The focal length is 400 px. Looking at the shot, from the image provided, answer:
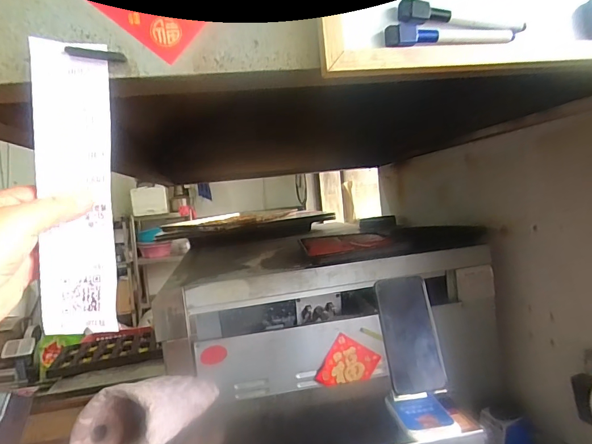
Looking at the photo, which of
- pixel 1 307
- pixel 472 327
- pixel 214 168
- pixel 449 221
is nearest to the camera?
pixel 1 307

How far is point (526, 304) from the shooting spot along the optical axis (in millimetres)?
1001

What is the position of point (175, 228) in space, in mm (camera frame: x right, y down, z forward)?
(-537, 29, 1781)

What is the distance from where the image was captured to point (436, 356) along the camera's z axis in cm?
55.8

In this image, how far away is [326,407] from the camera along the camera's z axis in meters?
0.599

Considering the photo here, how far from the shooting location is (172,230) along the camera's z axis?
1782 millimetres

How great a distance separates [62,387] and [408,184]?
6.118ft

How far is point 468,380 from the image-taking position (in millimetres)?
989

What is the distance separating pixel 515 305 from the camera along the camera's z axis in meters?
1.041

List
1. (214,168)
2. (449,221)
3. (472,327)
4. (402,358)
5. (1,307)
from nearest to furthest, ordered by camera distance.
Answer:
(1,307) → (402,358) → (472,327) → (449,221) → (214,168)

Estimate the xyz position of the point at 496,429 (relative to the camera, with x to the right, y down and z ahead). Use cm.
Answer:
(47.1, 48.7, 93.4)

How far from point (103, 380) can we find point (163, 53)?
6.805ft

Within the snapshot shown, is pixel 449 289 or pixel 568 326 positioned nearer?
pixel 568 326

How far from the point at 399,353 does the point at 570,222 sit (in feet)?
1.773

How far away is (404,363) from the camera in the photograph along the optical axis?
558mm

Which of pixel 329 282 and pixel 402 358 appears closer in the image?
pixel 402 358

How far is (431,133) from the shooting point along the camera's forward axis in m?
1.285

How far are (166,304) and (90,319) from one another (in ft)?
1.867

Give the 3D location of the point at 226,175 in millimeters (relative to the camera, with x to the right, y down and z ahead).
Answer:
(-311, -209, 1779)

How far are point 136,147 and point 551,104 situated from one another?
1268mm

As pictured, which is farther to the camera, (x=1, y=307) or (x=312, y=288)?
(x=312, y=288)

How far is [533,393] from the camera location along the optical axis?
1017mm

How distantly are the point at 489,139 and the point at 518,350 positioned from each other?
56.3cm
